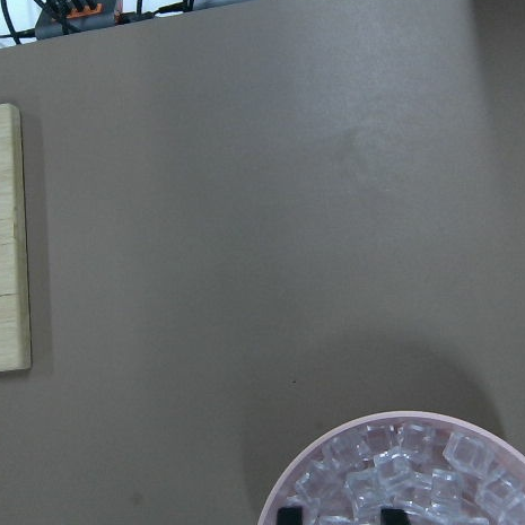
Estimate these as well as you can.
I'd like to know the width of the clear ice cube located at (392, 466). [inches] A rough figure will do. 1in wide.
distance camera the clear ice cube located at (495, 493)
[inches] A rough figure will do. Approximately 13in.
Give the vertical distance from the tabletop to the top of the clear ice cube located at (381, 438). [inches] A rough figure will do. It reaches 3in.
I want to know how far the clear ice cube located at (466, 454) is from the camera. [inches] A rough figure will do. Estimated at 13in.
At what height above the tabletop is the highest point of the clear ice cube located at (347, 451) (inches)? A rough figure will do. Its top is 3in up.
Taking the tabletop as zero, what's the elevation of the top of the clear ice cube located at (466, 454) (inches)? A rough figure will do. Its top is 3in up.
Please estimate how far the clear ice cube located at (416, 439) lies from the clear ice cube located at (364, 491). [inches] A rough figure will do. My estimate is 2in.
